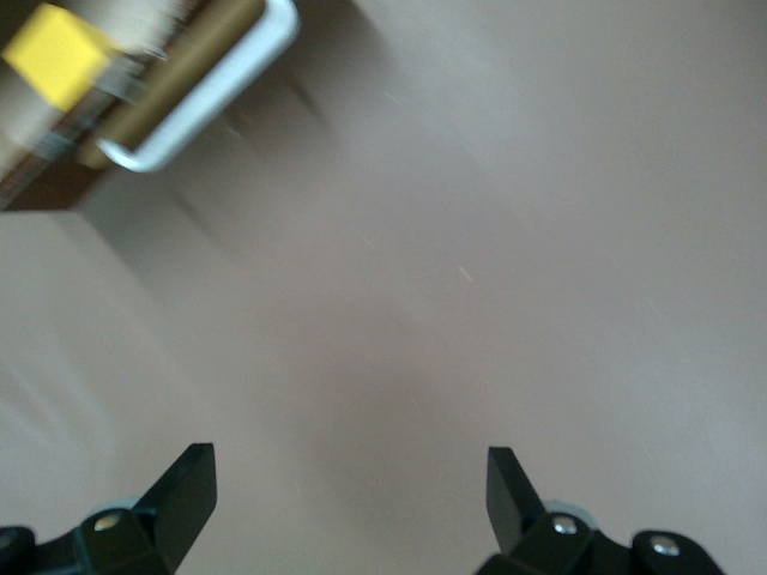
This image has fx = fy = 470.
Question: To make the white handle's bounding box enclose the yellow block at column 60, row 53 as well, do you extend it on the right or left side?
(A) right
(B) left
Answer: B

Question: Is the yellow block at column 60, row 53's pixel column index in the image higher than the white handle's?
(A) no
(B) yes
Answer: A

